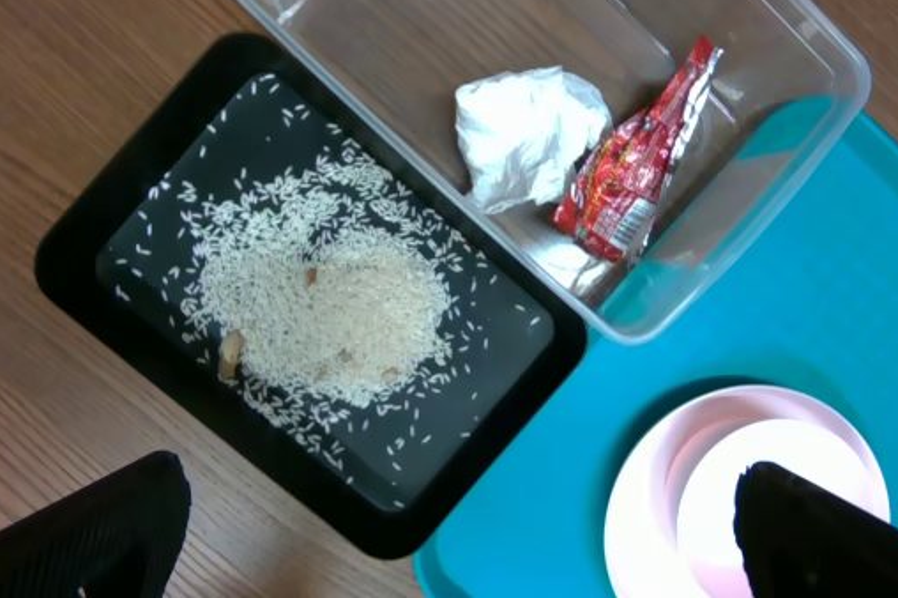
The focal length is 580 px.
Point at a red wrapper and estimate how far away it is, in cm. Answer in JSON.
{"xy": [640, 163], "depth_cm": 33.3}
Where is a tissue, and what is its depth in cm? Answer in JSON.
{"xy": [517, 130], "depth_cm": 31.8}
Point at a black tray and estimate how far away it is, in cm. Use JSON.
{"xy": [92, 227], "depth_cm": 33.0}
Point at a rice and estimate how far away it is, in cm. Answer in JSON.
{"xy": [324, 306], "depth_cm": 35.5}
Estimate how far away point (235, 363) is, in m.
0.353
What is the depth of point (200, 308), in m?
0.352
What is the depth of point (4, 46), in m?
0.342
